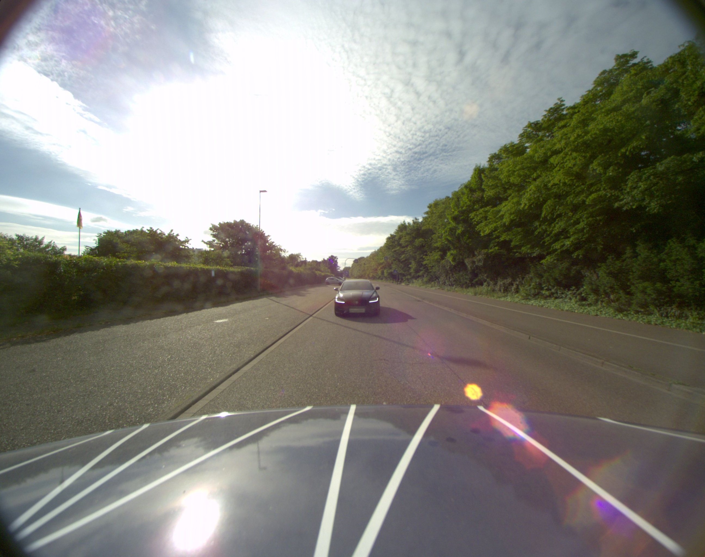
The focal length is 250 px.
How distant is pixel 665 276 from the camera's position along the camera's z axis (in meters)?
7.97

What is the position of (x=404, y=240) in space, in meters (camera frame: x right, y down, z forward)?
(8.80, -7.16, 43.30)

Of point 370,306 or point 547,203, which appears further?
point 547,203

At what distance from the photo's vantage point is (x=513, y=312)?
10.9 m

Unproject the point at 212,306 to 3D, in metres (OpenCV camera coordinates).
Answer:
(-7.10, 1.26, 12.44)

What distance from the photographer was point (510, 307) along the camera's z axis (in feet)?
40.5

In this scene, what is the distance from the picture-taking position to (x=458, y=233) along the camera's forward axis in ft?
74.1

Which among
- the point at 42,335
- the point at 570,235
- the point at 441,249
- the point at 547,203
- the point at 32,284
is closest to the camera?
the point at 42,335

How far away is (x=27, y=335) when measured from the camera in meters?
5.95

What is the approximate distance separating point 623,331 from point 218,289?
1872cm

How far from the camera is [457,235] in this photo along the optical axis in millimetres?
22838

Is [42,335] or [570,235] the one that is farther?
[570,235]

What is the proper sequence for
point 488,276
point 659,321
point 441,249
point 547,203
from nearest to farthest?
point 659,321
point 547,203
point 488,276
point 441,249

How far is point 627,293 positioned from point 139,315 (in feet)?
59.9

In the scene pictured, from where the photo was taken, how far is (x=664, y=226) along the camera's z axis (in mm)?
8726

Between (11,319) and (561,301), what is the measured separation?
19576 millimetres

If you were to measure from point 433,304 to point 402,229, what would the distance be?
39195mm

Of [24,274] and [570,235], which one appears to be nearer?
[24,274]

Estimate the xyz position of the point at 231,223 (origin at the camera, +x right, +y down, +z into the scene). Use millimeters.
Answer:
(-17109, -8011, 34622)

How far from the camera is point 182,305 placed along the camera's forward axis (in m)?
12.0

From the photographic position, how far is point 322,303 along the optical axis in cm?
1599

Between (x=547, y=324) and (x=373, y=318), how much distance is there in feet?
19.3

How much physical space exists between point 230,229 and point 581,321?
37.3 meters
